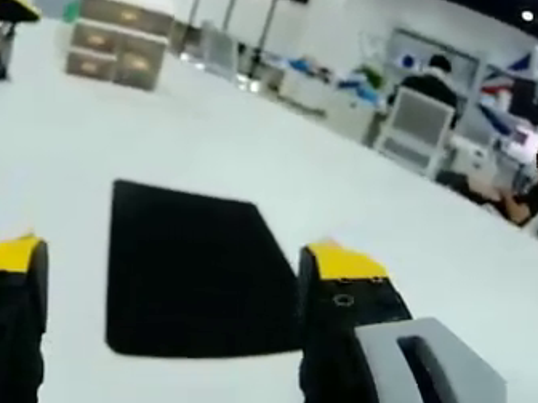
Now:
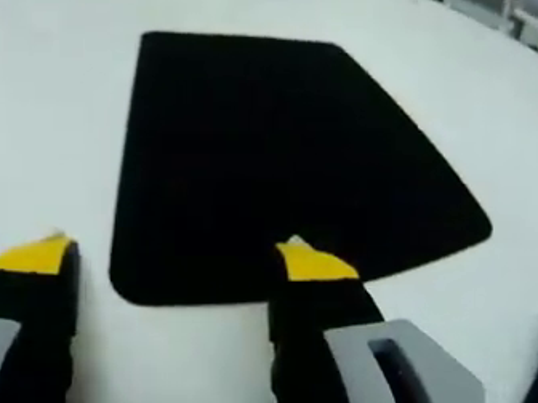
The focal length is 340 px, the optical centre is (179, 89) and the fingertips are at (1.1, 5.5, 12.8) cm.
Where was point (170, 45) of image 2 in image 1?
[136, 194]
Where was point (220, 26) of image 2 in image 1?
[173, 179]
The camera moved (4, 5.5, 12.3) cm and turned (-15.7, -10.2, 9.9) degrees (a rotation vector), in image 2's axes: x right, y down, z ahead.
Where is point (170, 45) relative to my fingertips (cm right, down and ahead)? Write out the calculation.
Match in image 1: (136, 194)
Lens distortion: too large to triangulate
Estimated depth ≈ 29.2 cm
Right of the camera = (x - centre x) · depth / focal length = (170 - 179) · 29.2 / 340 = -0.8 cm
Down from the camera = (y - centre y) · depth / focal length = (45 - 89) · 29.2 / 340 = -3.8 cm
Offset = (right, down, depth) - fingertips = (-0.8, -3.8, 29.2) - (1.1, 5.5, 12.8) = (-1.9, -9.3, 16.4) cm
Between the fingers? no
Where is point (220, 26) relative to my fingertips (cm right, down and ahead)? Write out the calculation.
Match in image 1: (173, 179)
Lens distortion: too large to triangulate
Estimated depth ≈ 34.4 cm
Right of the camera = (x - centre x) · depth / focal length = (220 - 179) · 34.4 / 340 = 4.1 cm
Down from the camera = (y - centre y) · depth / focal length = (26 - 89) · 34.4 / 340 = -6.4 cm
Offset = (right, down, depth) - fingertips = (4.1, -6.4, 34.4) - (1.1, 5.5, 12.8) = (3.0, -11.9, 21.6) cm
Between the fingers? no
